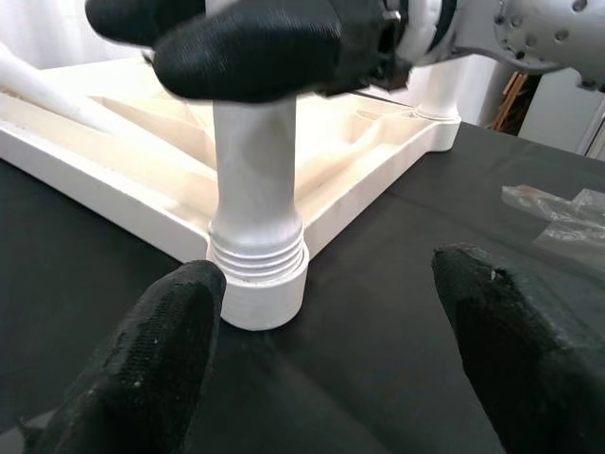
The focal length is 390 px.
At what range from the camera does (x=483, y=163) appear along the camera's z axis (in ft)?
1.509

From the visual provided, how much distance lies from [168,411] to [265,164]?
4.78 inches

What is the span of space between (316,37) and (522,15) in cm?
13.9

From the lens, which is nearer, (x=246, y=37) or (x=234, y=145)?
(x=246, y=37)

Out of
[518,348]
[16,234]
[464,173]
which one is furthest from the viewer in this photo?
[464,173]

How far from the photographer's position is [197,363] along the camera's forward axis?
7.7 centimetres

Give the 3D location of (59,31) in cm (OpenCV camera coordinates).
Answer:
(-33.4, -26.3, 51.6)

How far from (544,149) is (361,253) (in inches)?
14.56

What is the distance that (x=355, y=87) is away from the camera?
146 mm

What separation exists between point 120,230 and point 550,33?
0.284 meters

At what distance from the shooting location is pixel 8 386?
0.187 metres

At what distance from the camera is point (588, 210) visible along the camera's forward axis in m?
0.395

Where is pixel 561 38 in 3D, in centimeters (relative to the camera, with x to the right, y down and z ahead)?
(11.4, -8.4, 17.1)

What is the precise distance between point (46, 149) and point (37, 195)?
4.2cm

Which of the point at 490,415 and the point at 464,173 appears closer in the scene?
the point at 490,415

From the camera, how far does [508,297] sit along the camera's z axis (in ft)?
0.225

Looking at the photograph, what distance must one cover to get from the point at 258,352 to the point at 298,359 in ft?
0.074

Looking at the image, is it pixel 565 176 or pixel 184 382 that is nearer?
pixel 184 382

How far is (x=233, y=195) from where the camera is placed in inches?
7.17

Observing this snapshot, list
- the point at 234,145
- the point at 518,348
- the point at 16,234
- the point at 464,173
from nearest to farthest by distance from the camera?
the point at 518,348 < the point at 234,145 < the point at 16,234 < the point at 464,173

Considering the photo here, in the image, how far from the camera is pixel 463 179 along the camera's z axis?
41.9 centimetres

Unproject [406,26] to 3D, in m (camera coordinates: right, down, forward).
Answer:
(0.038, -0.075, 0.145)

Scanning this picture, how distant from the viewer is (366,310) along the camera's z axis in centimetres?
24.5
